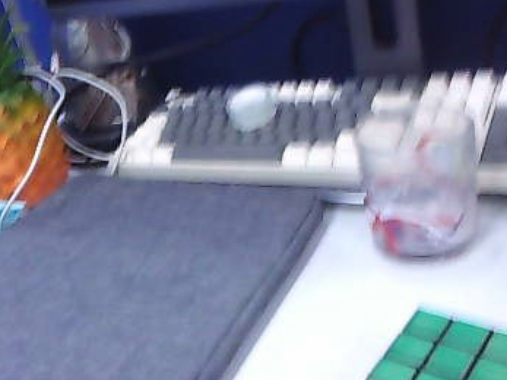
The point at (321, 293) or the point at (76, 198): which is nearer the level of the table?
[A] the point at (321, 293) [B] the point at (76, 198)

A

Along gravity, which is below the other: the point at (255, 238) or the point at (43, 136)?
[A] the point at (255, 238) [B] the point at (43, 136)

A

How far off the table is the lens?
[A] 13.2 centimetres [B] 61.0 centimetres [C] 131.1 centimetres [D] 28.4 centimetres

D

